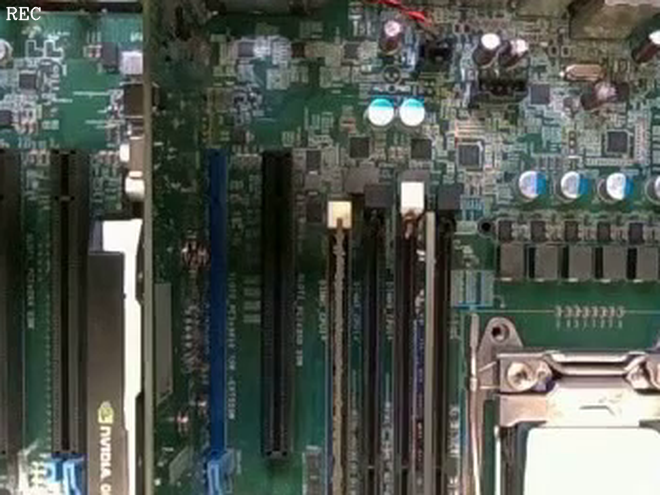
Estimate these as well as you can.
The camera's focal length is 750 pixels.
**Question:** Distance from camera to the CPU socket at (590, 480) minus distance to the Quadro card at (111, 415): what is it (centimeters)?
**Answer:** 6.0

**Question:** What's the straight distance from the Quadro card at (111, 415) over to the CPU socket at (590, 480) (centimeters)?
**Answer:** 14.3

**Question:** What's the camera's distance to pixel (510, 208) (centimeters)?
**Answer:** 22.9

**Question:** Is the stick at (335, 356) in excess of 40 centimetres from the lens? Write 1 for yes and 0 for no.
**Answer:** 0

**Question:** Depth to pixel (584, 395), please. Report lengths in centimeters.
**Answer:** 22.0

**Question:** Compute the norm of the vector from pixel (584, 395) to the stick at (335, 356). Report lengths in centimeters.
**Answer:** 7.7

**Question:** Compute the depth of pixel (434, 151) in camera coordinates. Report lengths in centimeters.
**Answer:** 23.0

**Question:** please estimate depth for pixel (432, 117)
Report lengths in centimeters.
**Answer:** 23.0

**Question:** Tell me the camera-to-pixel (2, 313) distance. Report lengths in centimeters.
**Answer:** 21.9

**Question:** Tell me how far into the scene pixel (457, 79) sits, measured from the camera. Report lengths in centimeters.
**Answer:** 23.1

